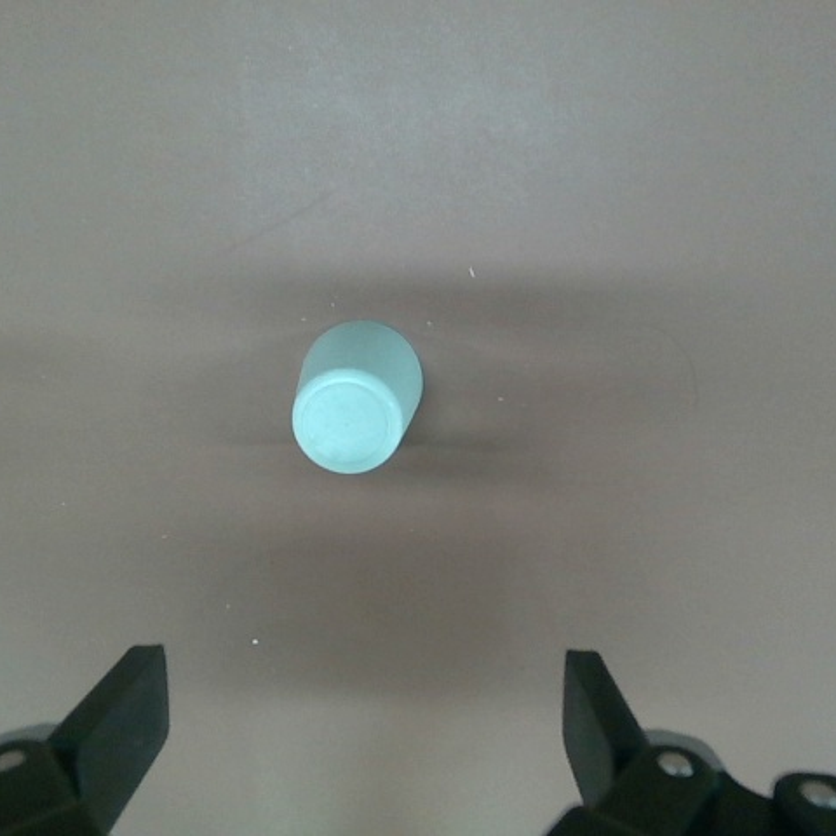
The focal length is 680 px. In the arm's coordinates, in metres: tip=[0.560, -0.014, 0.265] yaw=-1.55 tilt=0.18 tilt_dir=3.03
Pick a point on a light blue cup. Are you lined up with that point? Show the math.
Light blue cup: at (361, 387)
Spot straight below the gripper: (400, 430)
Offset right in the image ≈ -0.018 m
Offset up in the image ≈ 0.024 m
Image right, in the arm's axes = (cos(yaw), sin(yaw)) = (cos(-1.55), sin(-1.55)) = (0.021, -1.000)
Image up, in the arm's axes = (-sin(yaw), cos(yaw)) = (1.000, 0.021)
Move = offset right × image right + offset up × image up = -0.018 × (0.021, -1.000) + 0.024 × (1.000, 0.021) = (0.024, 0.019) m
Target = tip + move = (0.560, -0.014) + (0.024, 0.019) = (0.584, 0.005) m
Distance to move = √(0.024² + 0.019²) = 0.031 m
Lined up (within 0.02 m)? 0.031 ≥ 0.02, so no
